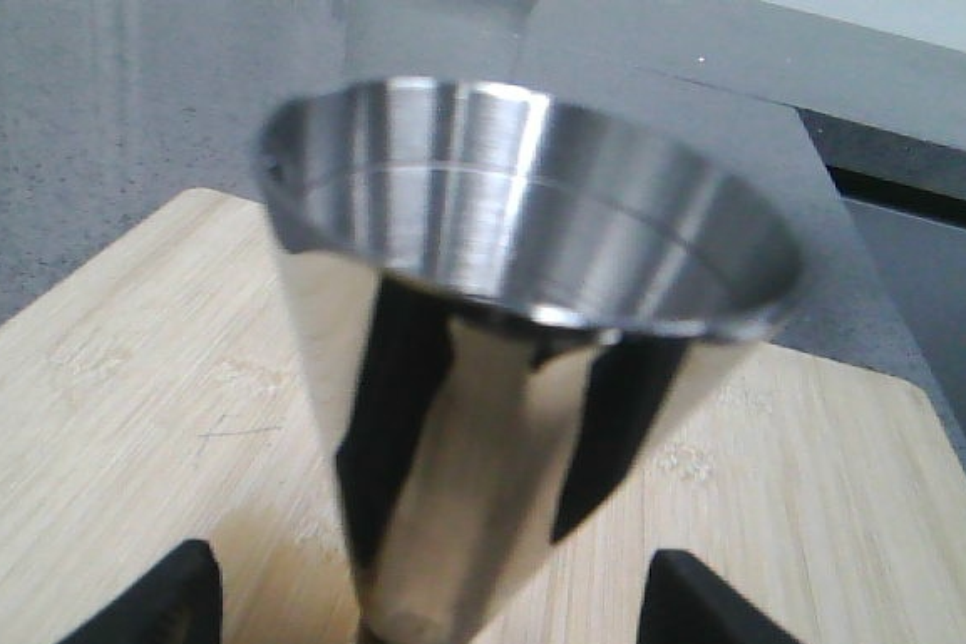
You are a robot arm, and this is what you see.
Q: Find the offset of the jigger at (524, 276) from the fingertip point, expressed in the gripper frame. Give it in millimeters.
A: Relative to the jaws and in their own frame, the jigger is 10 millimeters right, 50 millimeters up and 11 millimeters back.
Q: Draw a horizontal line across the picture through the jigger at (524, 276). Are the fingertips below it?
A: Yes.
